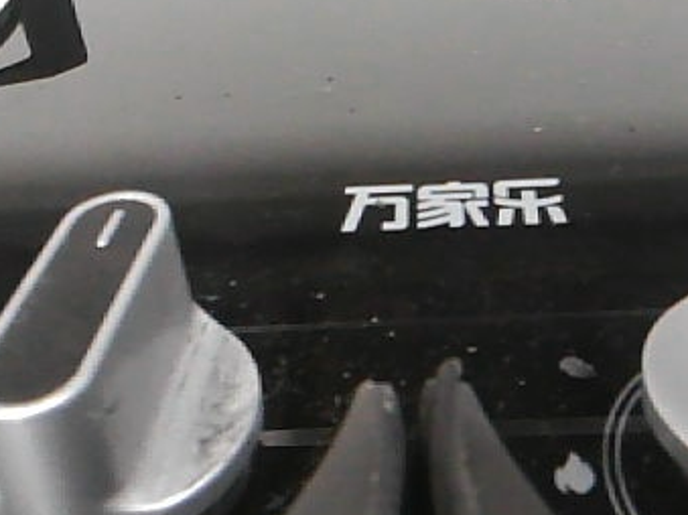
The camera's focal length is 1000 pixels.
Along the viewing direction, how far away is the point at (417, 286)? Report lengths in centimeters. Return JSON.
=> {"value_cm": 18.9}
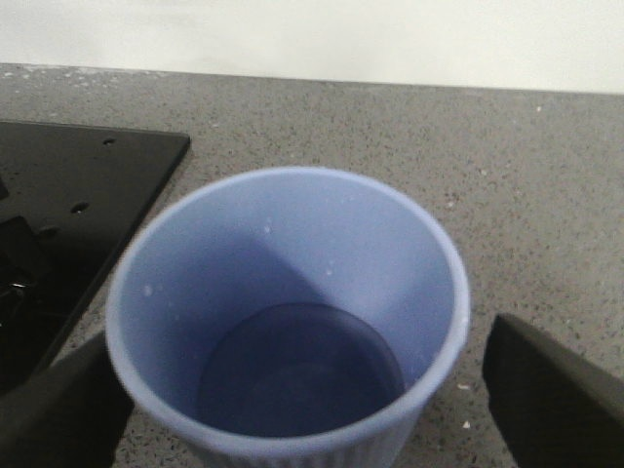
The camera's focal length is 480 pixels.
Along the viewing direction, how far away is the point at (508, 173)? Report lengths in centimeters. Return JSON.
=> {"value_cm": 30.7}
